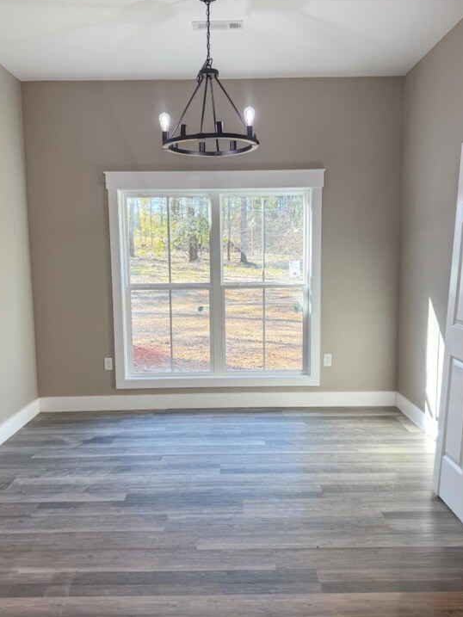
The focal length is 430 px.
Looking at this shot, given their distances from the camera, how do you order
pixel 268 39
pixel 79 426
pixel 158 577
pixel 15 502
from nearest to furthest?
pixel 158 577 < pixel 15 502 < pixel 268 39 < pixel 79 426

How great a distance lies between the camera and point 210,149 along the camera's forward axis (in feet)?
12.7

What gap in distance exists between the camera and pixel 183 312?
4120 mm

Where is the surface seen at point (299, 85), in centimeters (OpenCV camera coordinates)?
(60, -197, 383)

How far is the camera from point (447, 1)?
2.71m

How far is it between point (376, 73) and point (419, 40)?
1.88ft

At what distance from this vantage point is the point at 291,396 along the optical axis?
4.12m

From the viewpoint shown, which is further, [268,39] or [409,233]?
[409,233]

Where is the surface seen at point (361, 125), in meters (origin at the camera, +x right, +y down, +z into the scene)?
(1.16, -1.64, 3.88)

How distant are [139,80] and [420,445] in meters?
3.83

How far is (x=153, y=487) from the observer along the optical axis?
2.69m

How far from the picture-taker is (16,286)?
3.69 meters

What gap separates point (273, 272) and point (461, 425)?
2.15 meters

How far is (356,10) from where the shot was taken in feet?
9.18

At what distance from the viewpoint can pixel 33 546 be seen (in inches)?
84.8

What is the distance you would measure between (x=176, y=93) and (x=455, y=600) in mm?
3986

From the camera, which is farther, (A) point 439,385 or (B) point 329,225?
(B) point 329,225

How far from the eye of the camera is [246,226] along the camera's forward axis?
160 inches

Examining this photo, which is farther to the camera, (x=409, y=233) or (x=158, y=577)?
(x=409, y=233)

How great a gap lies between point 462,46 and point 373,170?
3.78 ft

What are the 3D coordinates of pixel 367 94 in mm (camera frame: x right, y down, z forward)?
(1200, -1896, 3846)

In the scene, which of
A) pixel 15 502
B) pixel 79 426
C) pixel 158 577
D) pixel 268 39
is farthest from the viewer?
pixel 79 426

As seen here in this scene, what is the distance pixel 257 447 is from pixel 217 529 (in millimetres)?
1013
